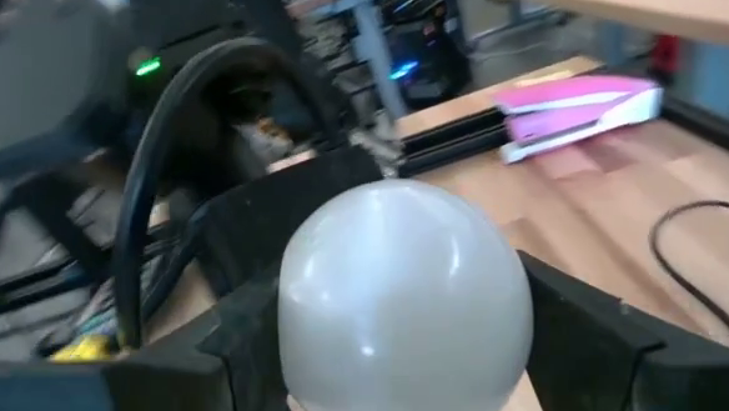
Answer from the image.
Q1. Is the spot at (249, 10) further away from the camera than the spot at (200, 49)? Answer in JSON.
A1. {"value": true}

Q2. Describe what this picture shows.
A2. A black gripper holds a shiny, rounded white object that looks like a light bulb above a wooden table, with a pink and white stapler, black cables and blurry equipment behind it.

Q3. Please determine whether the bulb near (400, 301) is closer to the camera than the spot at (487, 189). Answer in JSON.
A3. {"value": true}

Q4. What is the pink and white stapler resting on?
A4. It is resting on the wooden tabletop.

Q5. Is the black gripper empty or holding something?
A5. The gripper is holding something between its jaws.

